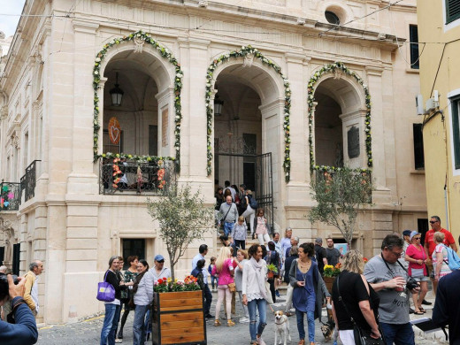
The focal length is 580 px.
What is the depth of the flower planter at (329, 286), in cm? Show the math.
Endpoints: (329, 277), (329, 293)
Real size ≈ 37.1 cm
Apparent size = 293 - 277 = 16 px
Depth = focal length * real size / apparent size = 580 * 37.1 / 16 = 1344.9 cm
